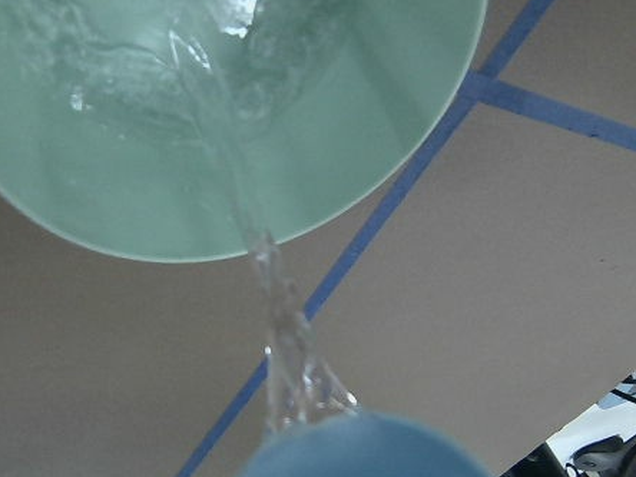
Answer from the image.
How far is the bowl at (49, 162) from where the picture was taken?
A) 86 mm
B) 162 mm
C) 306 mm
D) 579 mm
B
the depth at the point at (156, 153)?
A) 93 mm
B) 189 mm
B
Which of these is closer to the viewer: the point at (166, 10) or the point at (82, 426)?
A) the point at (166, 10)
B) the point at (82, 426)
A
